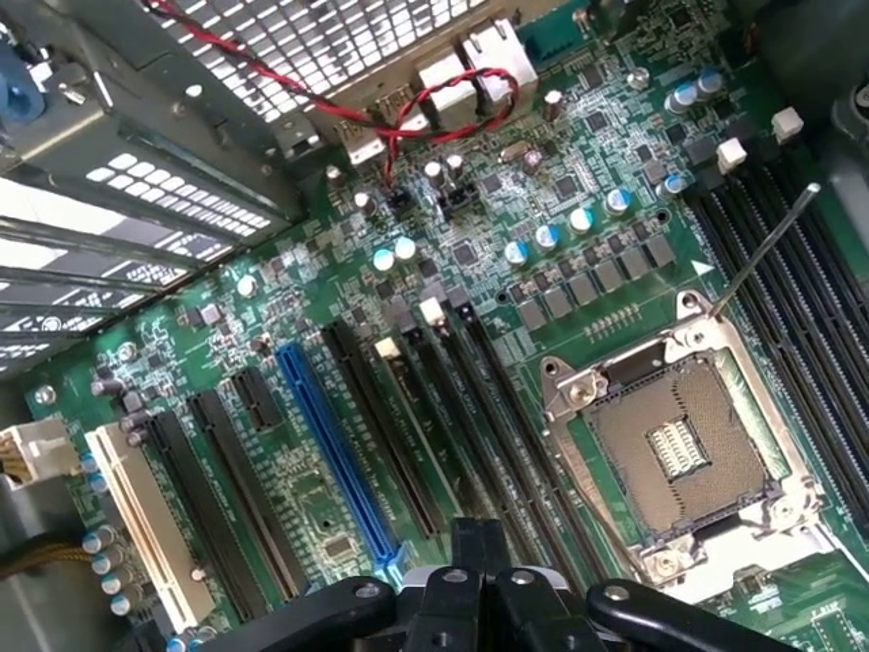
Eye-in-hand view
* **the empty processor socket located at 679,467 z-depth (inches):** 7.9
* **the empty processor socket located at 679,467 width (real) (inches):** 1.9
